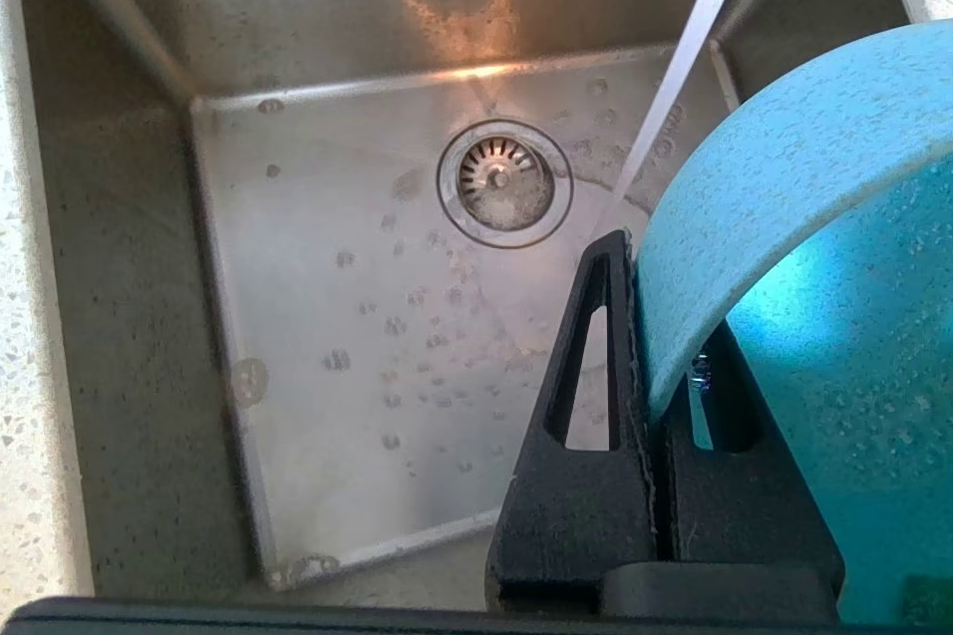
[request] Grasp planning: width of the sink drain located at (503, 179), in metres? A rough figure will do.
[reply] 0.11 metres
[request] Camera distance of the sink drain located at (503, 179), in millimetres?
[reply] 544 millimetres
